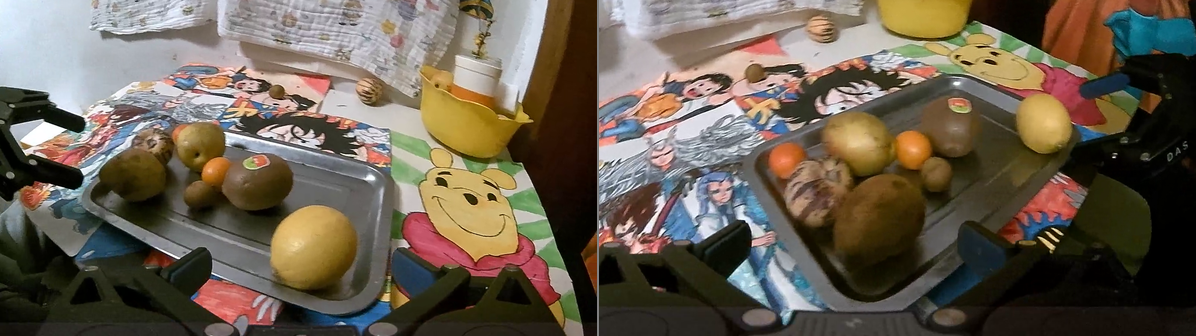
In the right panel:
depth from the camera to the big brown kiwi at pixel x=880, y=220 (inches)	7.3
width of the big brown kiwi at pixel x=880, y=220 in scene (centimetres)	6.5
